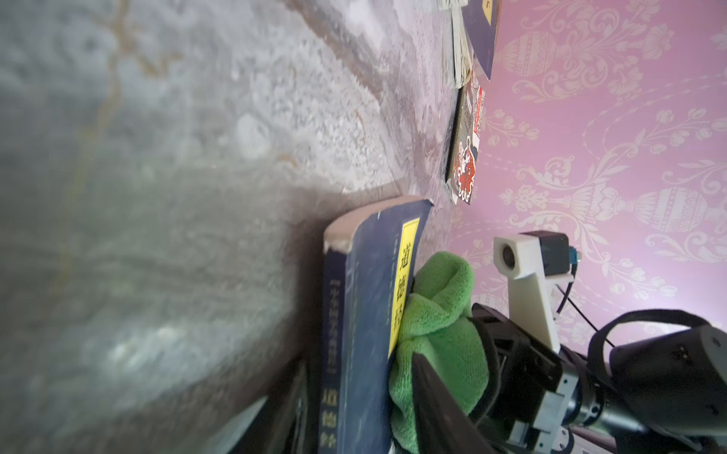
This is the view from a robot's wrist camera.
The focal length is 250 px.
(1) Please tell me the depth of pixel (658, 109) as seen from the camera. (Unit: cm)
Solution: 47.2 cm
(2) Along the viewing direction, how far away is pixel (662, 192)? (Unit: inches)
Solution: 19.2 in
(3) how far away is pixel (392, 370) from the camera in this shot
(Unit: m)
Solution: 0.175 m
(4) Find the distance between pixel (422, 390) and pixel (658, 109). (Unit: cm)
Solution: 70.7 cm
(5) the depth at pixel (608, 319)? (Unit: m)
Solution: 0.558 m
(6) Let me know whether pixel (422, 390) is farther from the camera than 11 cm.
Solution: no
